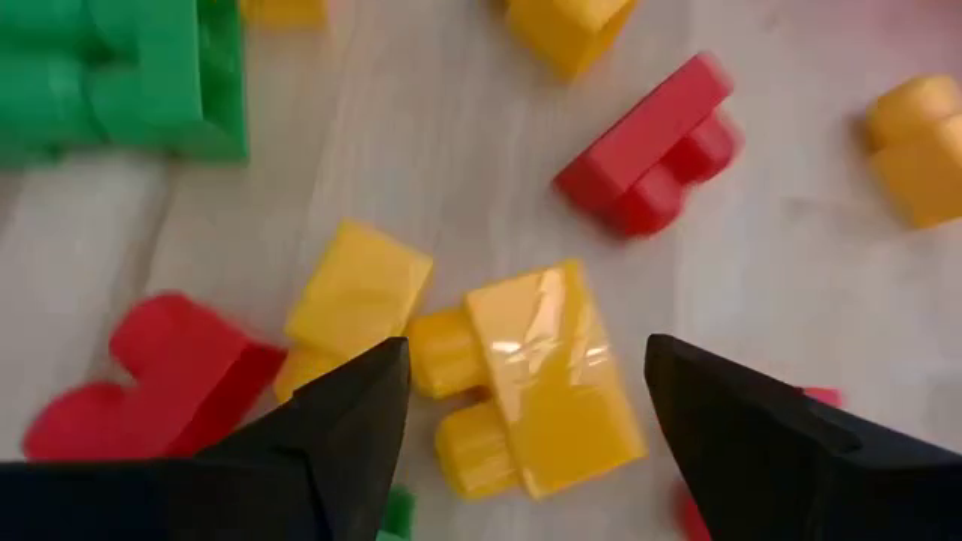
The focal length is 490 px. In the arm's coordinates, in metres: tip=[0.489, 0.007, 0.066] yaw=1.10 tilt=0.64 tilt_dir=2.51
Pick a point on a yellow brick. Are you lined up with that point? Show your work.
Yellow brick: at (541, 376)
Where the gripper would land if lowered straight down: (507, 366)
Offset right in the picture ≈ 0.010 m
Offset up in the picture ≈ -0.003 m
Picture right, in the arm's axes = (cos(yaw), sin(yaw)) = (cos(1.10), sin(1.10)) = (0.454, 0.891)
Picture up, in the arm's axes = (-sin(yaw), cos(yaw)) = (-0.891, 0.454)
Move = offset right * picture right + offset up * picture up = 0.010 * (0.454, 0.891) + (-0.003) * (-0.891, 0.454) = (0.007, 0.008) m
Goal = tip + move = (0.489, 0.007) + (0.007, 0.008) = (0.496, 0.015) m
Distance to move = sqrt(0.007^2 + 0.008^2) = 0.011 m
Lined up (within 0.02 m)? 0.011 < 0.02, so yes
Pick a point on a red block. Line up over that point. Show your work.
Red block: at (143, 376)
Where the gripper would land if lowered straight down: (507, 366)
Offset right in the picture ≈ -0.099 m
Offset up in the picture ≈ -0.003 m
Picture right, in the arm's axes = (cos(yaw), sin(yaw)) = (cos(1.10), sin(1.10)) = (0.454, 0.891)
Picture up, in the arm's axes = (-sin(yaw), cos(yaw)) = (-0.891, 0.454)
Move = offset right * picture right + offset up * picture up = -0.099 * (0.454, 0.891) + (-0.003) * (-0.891, 0.454) = (-0.042, -0.090) m
Goal = tip + move = (0.489, 0.007) + (-0.042, -0.090) = (0.447, -0.083) m
Distance to move = sqrt((-0.042)^2 + (-0.090)^2) = 0.099 m
Lined up before moving (within 0.02 m)? 0.099 >= 0.02, so no
